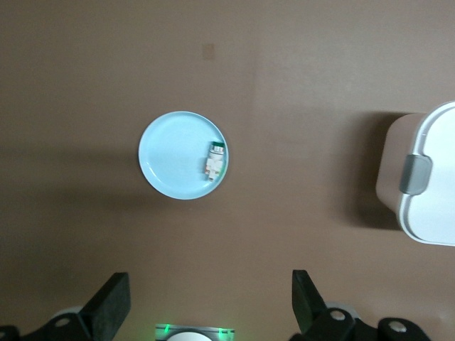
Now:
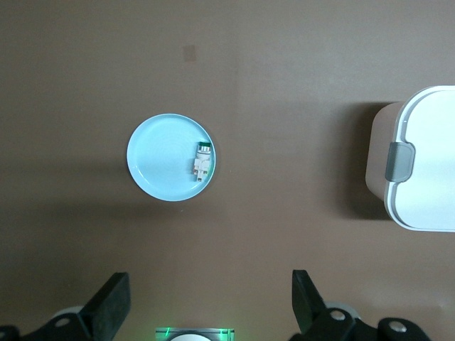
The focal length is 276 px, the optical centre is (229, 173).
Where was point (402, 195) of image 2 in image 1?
[416, 207]
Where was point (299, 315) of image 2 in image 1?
on the gripper
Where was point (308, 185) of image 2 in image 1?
[318, 190]
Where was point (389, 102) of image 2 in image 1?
[406, 113]
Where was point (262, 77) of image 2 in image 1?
[280, 80]
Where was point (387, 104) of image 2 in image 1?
[403, 114]
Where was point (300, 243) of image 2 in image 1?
[306, 248]
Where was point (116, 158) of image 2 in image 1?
[127, 154]
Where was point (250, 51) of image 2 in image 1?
[270, 53]
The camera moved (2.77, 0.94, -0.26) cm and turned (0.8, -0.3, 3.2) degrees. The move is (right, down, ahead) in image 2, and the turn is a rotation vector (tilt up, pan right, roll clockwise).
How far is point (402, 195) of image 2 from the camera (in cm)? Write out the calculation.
In image 1: (416, 207)
Lens distortion: small
Without the rotation = (416, 207) rotated by (-0.8, 0.3, -3.2) degrees = (420, 200)
Shift in x = 420 - 402 = 18 px
Pixels from centre = 420 - 229 = 191 px
Depth = (focal length * move right - pixels from centre * move ahead) / shift = (276 * 2.77 - 191 * (-0.26)) / 18 = (764.52 - (-49.66)) / 18 = 814.18 / 18 = 45.2 cm
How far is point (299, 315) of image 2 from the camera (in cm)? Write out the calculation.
In image 1: it moves with the camera, so can't triangulate
Depth ~ 13.3 cm
